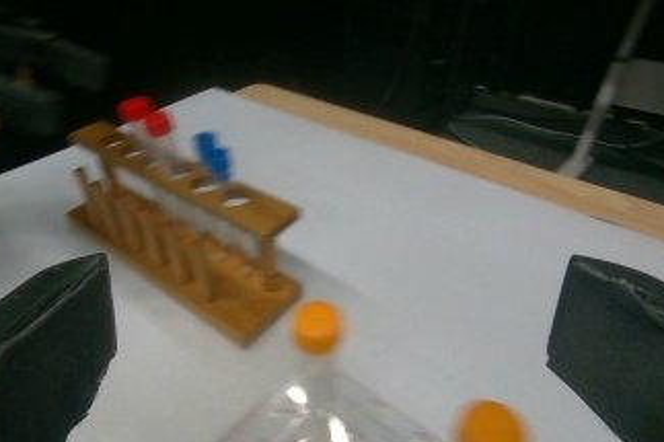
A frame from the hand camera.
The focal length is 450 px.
What does the cap seen at (317, 317) measure across (centimeters)? Format: JSON
Answer: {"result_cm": 1.8}
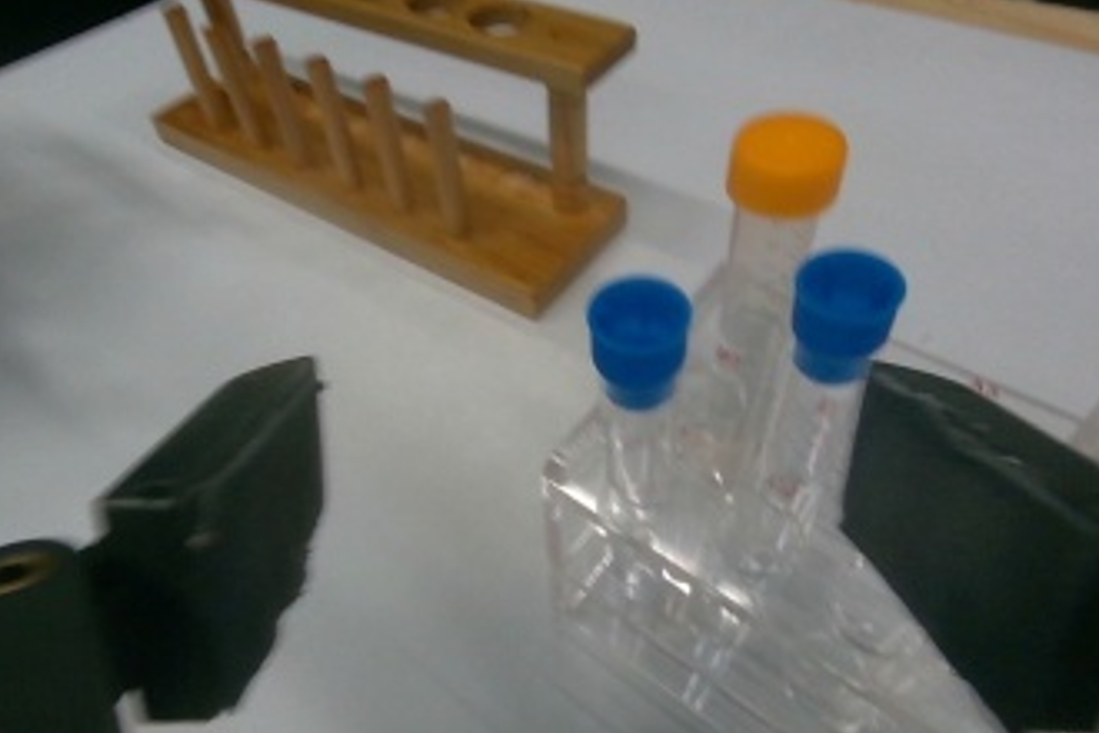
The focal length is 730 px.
What does the orange cap seen at (790, 144) measure across (centimeters)? Format: JSON
Answer: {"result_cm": 1.9}
